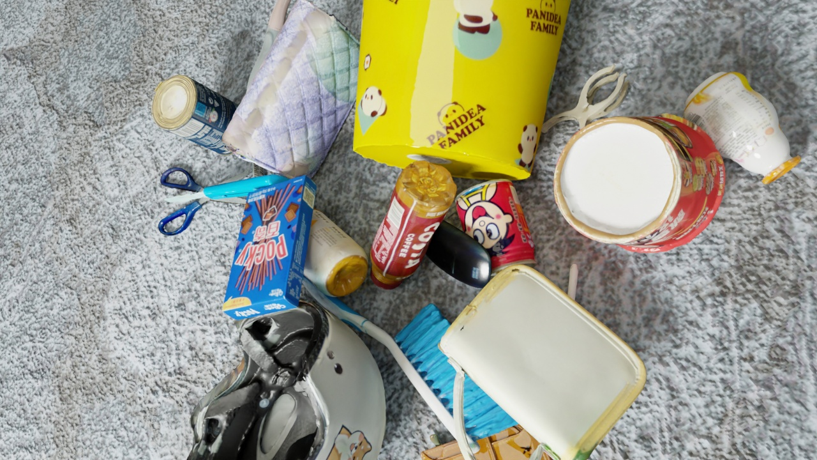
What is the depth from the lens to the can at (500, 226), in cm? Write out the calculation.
Opposite edges: (481, 183), (509, 265)
Real span across the line of sight ≈ 9.2 cm
Span in pixels = √((509 − 481)² + (265 − 183)²) = 87 px
Focal length ≈ 590 px
Distance from the camera = focal length × real span ÷ span in pixels = 590 × 9.2 ÷ 87 = 62.4 cm
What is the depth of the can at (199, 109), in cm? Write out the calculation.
Opposite edges: (155, 92), (227, 125)
Real span across the line of sight ≈ 10.6 cm
Span in pixels = √((227 − 155)² + (125 − 92)²) = 79 px
Distance from the camera = focal length × real span ÷ span in pixels = 590 × 10.6 ÷ 79 = 79.2 cm
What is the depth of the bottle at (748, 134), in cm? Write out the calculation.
Opposite edges: (701, 83), (788, 171)
Real span across the line of sight ≈ 11.6 cm
Span in pixels = √((788 − 701)² + (171 − 83)²) = 124 px
Distance from the camera = focal length × real span ÷ span in pixels = 590 × 11.6 ÷ 124 = 55.2 cm
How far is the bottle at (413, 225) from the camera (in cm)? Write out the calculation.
Opposite edges: (436, 164), (385, 289)
Real span across the line of sight ≈ 14.2 cm
Span in pixels = √((436 − 385)² + (289 − 164)²) = 135 px
Distance from the camera = focal length × real span ÷ span in pixels = 590 × 14.2 ÷ 135 = 62.1 cm
